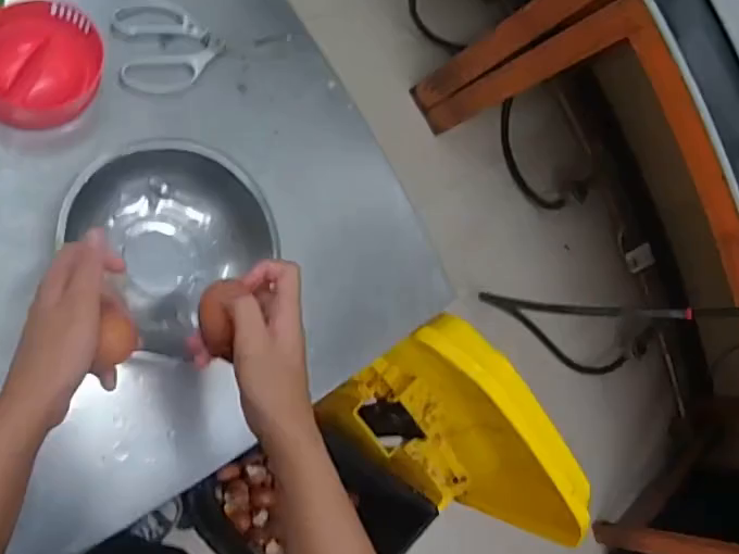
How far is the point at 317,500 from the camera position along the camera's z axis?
1.492 feet

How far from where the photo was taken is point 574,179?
206.5 centimetres

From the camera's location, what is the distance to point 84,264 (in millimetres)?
416

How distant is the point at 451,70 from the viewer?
1.683 metres

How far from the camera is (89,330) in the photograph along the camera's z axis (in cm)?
40.0

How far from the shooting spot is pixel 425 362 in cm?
104.0

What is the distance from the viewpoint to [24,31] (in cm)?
55.5

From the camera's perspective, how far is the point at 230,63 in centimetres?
68.0

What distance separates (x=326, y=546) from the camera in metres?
0.443
